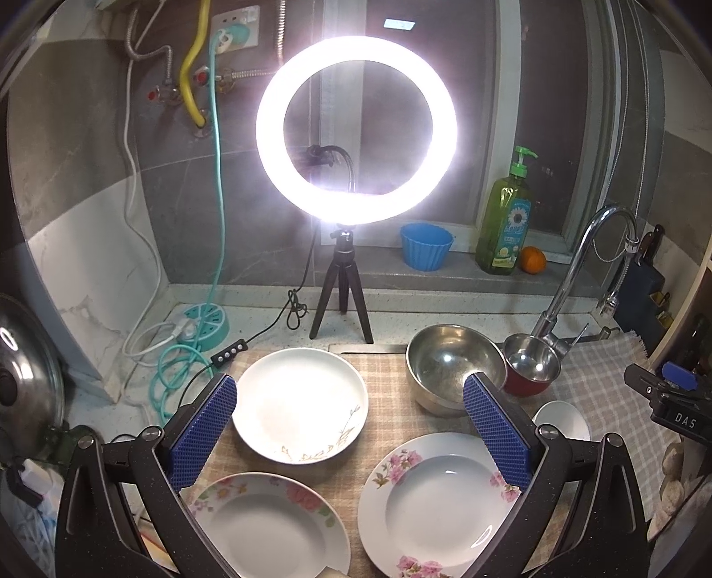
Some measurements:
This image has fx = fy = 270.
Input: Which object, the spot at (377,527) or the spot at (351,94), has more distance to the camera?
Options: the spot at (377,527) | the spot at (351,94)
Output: the spot at (351,94)
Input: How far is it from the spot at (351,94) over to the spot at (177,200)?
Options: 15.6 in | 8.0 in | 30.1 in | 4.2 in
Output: 15.6 in
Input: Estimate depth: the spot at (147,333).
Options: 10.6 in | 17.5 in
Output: 17.5 in
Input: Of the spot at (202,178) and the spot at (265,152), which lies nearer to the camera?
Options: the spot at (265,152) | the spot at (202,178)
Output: the spot at (265,152)
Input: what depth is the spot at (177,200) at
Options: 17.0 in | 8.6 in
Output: 17.0 in
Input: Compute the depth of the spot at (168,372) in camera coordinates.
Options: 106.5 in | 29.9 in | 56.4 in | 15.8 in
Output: 15.8 in
